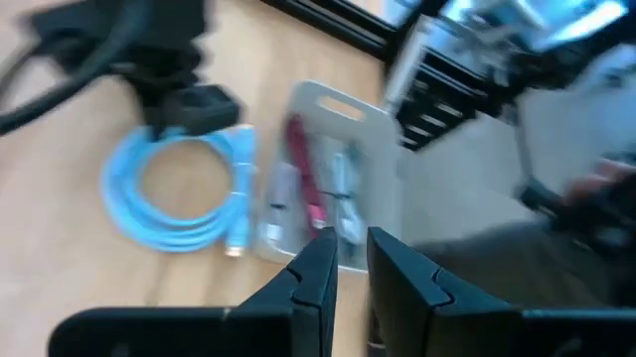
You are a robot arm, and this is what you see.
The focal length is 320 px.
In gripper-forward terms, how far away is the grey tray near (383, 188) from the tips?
24.7 cm
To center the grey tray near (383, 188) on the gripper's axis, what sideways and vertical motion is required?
Right: 6.0 cm, down: 7.8 cm
